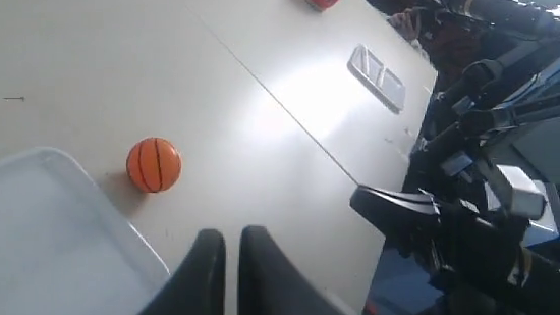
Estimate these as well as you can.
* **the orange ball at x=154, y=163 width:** 5.7cm
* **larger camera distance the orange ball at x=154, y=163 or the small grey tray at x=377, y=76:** the small grey tray
